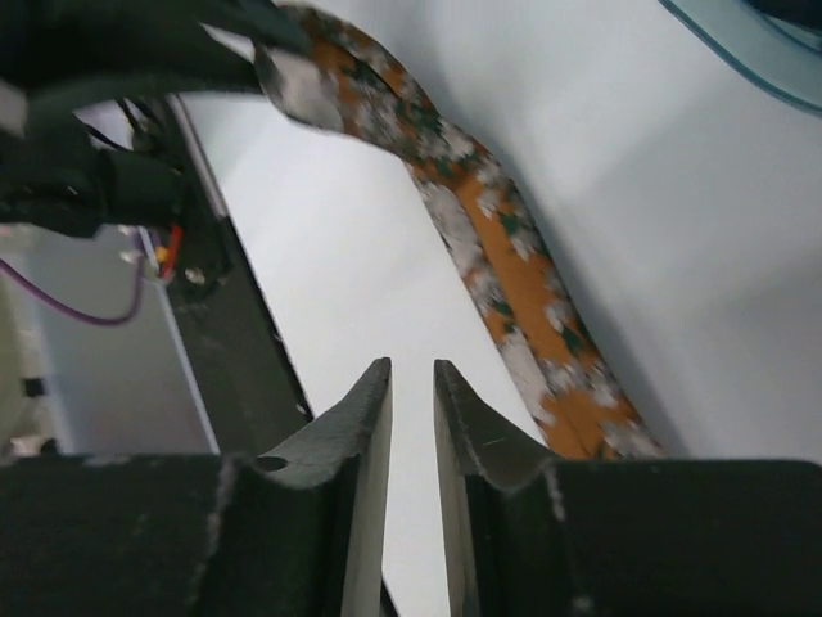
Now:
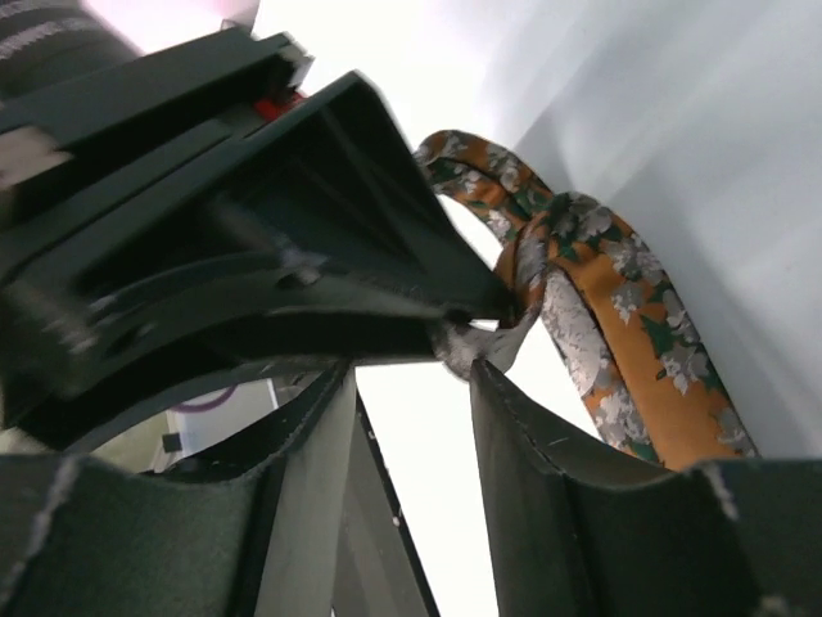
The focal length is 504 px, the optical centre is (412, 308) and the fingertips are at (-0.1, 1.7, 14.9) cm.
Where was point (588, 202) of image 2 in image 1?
[455, 131]
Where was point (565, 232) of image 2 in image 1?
[440, 155]
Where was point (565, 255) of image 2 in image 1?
[444, 173]
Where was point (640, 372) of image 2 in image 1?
[499, 250]
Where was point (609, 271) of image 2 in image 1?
[474, 182]
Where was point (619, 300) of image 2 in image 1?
[482, 202]
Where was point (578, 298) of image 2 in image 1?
[458, 205]
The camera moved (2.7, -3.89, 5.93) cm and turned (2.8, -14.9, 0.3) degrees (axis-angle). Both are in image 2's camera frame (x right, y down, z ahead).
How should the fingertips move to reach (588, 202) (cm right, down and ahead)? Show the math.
In image 1: (455, 131)
Lens distortion: small
Corrected for the turn = (455, 131) rotated by (-2.8, 14.9, -0.3) degrees = (590, 148)
Shift in y = 148 − 202 = -54 px
Pixels from centre = 148 − 308 = -160 px
Depth = (focal length × move down − pixels from centre × move ahead) ÷ shift = (504 × (-3.89) − (-160) × 5.93) ÷ (-54) = (-1960.56 − (-948.8)) ÷ (-54) = -1011.76 ÷ (-54) = 18.7 cm
Right of the camera = (x − centre x) × depth ÷ focal length = (588 − 412) × 18.7 ÷ 504 = 6.5 cm
Down from the camera = (y − centre y) × depth ÷ focal length = (202 − 308) × 18.7 ÷ 504 = -3.9 cm
Offset = (right, down, depth) − fingertips = (6.5, -3.9, 18.7) − (-0.1, 1.7, 14.9) = (6.6, -5.6, 3.8) cm
Between the fingers? no
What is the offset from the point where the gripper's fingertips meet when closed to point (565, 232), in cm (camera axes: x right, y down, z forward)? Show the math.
In image 1: (440, 155)
Lens distortion: small
Corrected for the turn = (440, 155) rotated by (-2.8, 14.9, -0.3) degrees = (574, 174)
Shift in y = 174 − 232 = -58 px
Pixels from centre = 174 − 308 = -134 px
Depth = (focal length × move down − pixels from centre × move ahead) ÷ shift = (504 × (-3.89) − (-134) × 5.93) ÷ (-58) = (-1960.56 − (-794.62)) ÷ (-58) = -1165.94 ÷ (-58) = 20.1 cm
Right of the camera = (x − centre x) × depth ÷ focal length = (565 − 412) × 20.1 ÷ 504 = 6.1 cm
Down from the camera = (y − centre y) × depth ÷ focal length = (232 − 308) × 20.1 ÷ 504 = -3.0 cm
Offset = (right, down, depth) − fingertips = (6.1, -3.0, 20.1) − (-0.1, 1.7, 14.9) = (6.2, -4.7, 5.2) cm
Between the fingers? no
